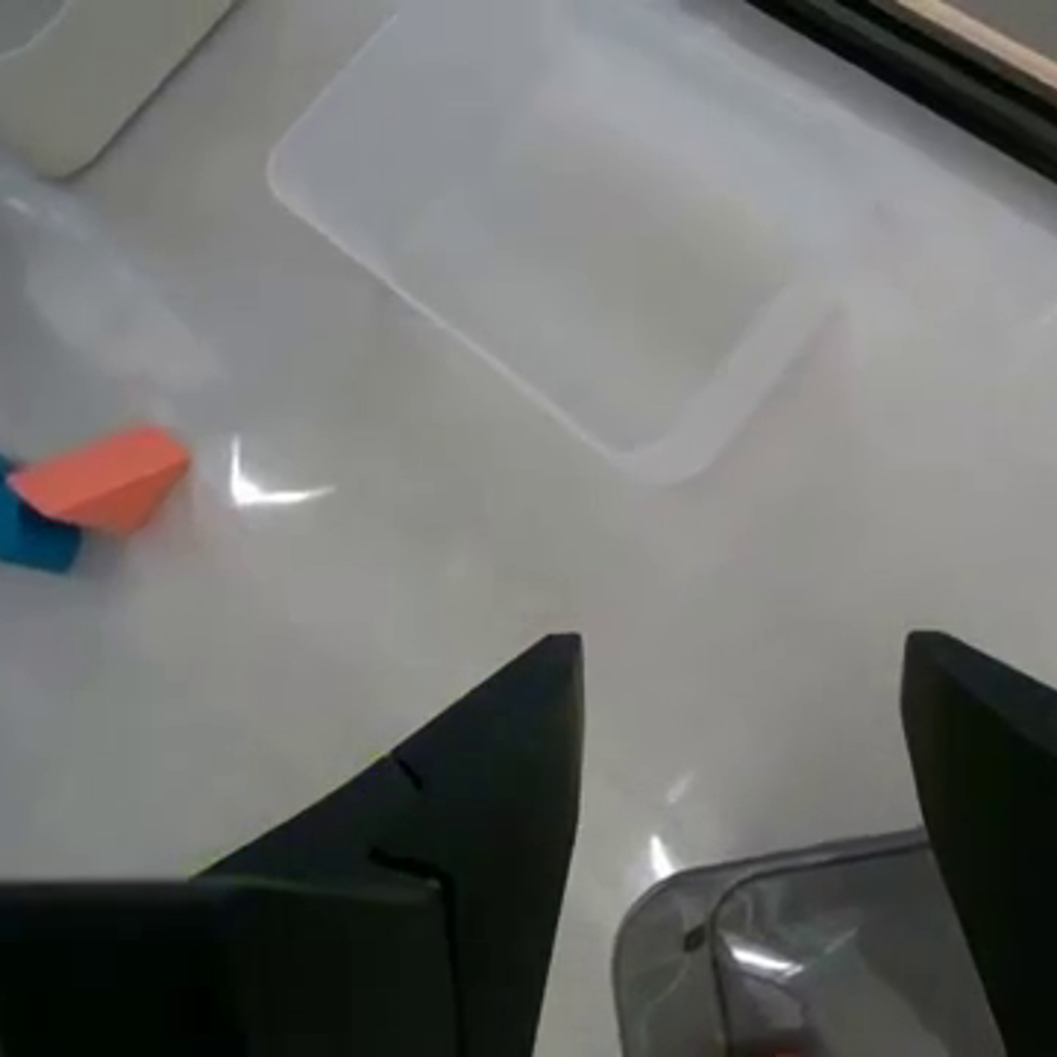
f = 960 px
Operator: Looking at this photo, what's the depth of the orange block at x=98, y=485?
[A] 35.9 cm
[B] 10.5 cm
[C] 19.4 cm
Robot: A
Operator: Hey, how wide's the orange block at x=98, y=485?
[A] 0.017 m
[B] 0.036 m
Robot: B
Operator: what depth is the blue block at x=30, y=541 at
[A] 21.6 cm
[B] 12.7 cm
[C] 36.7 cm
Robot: C
